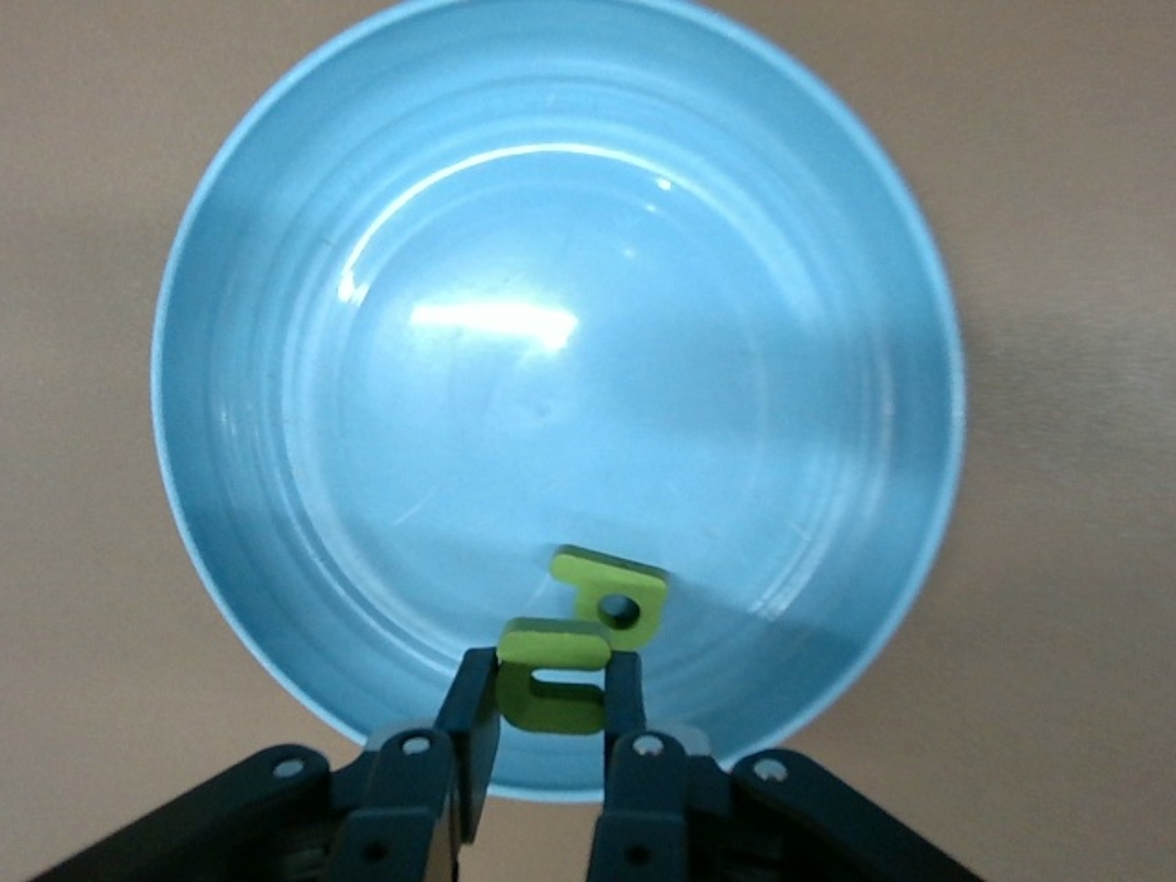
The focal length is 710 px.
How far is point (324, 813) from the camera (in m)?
0.108
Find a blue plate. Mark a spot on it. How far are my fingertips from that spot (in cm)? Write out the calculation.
Where the fingertips would meet: at (549, 718), depth ≈ 16.4 cm
Blue plate: at (533, 276), depth ≈ 18.6 cm
Forward = object depth - fingertip depth = 18.6 - 16.4 = 2.2 cm
Right of the fingertips ≈ -0.5 cm
Down from the fingertips ≈ -10.7 cm
Straight-line distance = √(forward² + right² + down²) = √(2.2² + (-0.5)² + (-10.7)²) = 10.9 cm
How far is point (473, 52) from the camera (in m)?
0.166
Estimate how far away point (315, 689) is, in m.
0.193
